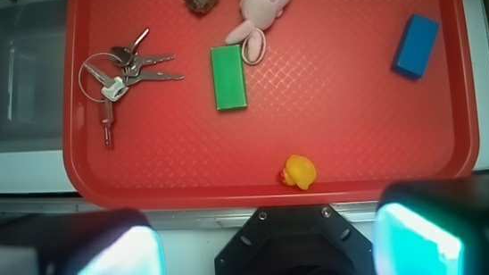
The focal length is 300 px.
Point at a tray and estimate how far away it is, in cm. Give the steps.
Location: (268, 185)
Edges: (65, 67), (468, 51)
Size in pixels = sqrt((468 - 65)^2 + (67 - 51)^2) = 403 px
Actual size ≈ 41.4 cm
Depth = focal length * actual size / size in pixels = 300 * 41.4 / 403 = 30.8 cm
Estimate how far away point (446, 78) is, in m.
0.31
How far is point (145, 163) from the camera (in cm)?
29.4
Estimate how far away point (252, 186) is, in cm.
29.3
